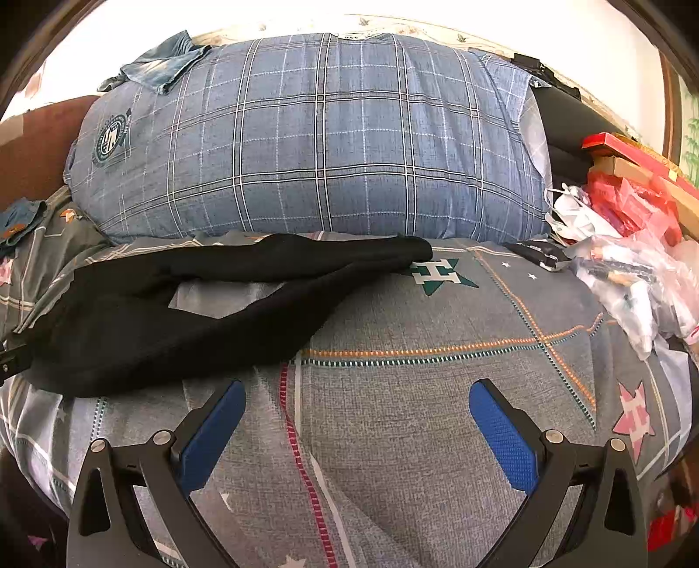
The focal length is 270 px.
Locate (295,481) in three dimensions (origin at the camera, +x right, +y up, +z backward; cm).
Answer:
(-3.6, -10.7, -13.2)

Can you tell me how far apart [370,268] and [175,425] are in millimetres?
212

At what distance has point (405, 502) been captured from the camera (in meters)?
0.13

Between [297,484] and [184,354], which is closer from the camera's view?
[297,484]

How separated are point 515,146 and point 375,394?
55.7 centimetres

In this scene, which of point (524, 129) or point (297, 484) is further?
point (524, 129)

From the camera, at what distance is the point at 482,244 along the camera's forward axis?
1.372ft

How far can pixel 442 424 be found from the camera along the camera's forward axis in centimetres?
16.4

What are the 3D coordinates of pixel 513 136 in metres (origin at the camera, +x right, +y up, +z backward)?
(0.332, 0.346, -0.413)

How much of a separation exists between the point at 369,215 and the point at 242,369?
36.4 centimetres

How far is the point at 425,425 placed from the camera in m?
0.16

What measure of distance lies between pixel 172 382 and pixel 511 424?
226 millimetres

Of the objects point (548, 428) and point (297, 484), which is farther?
point (548, 428)

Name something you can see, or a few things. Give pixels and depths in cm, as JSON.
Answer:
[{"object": "pillow", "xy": [314, 144], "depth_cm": 41.6}]

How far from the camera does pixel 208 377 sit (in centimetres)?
18.1

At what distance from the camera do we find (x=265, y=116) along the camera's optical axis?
39.5 centimetres

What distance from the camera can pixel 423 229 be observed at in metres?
0.48

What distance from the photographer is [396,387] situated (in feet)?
0.61
